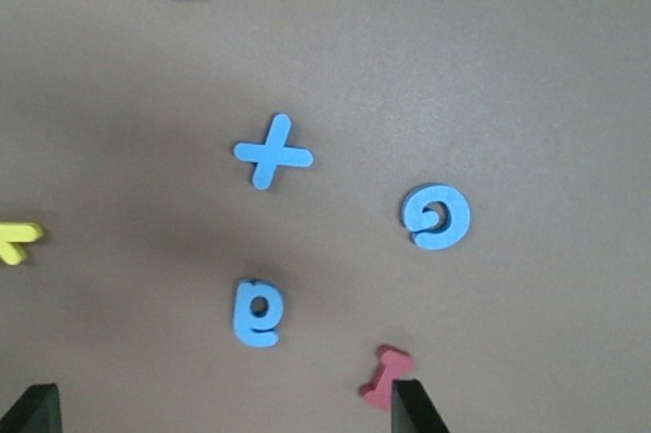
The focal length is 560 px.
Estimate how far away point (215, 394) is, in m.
0.296
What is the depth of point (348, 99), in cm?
27.3
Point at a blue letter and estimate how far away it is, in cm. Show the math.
Position in the image: (253, 328)
Opposite edges: (255, 347), (261, 282)
Apparent size = √((261 - 255)² + (347 - 282)²) = 65 px
Actual size ≈ 3.4 cm
Distance = focal length · actual size / apparent size = 560 · 3.4 / 65 = 29.3 cm
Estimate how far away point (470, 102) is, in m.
0.271
